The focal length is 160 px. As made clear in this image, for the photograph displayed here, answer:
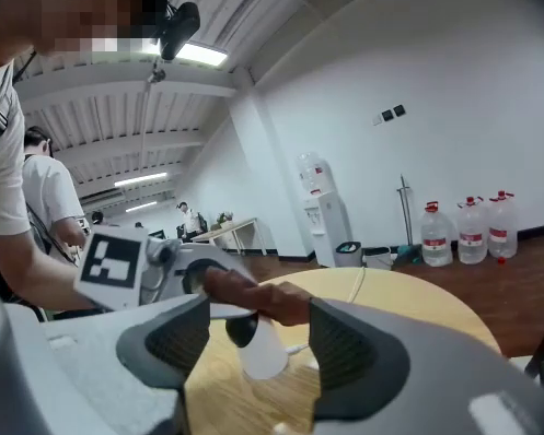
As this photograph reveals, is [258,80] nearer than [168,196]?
Yes

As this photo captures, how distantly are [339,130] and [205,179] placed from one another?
315.0 centimetres

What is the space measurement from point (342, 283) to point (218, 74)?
8.374 feet

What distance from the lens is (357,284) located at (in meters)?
0.332

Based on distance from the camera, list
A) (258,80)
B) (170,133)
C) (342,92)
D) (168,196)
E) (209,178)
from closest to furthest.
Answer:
(342,92) < (258,80) < (170,133) < (209,178) < (168,196)

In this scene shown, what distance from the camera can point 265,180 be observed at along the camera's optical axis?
6.856 feet

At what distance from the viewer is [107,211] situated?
3747 millimetres

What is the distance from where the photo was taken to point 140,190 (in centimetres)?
411.8

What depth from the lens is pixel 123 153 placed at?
2.148 meters

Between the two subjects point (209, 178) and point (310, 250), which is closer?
point (310, 250)

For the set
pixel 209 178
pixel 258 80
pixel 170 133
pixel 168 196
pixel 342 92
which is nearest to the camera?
pixel 342 92

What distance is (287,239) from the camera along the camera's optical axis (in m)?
2.151

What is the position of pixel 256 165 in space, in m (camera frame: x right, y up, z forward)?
(-0.194, 0.682, 2.113)

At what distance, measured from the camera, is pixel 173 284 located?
13.6cm

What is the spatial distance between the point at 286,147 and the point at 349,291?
1915 millimetres

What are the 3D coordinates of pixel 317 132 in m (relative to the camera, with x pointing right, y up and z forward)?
(0.494, 0.893, 1.634)

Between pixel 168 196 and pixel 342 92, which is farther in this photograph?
pixel 168 196

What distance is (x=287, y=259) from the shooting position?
7.464ft

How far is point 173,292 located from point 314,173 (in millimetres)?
1621

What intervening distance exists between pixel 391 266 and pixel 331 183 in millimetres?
989

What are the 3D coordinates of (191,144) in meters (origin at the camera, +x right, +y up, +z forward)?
(-1.617, 1.489, 2.977)

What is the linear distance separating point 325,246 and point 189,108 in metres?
2.904

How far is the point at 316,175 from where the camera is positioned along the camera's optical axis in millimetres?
1591
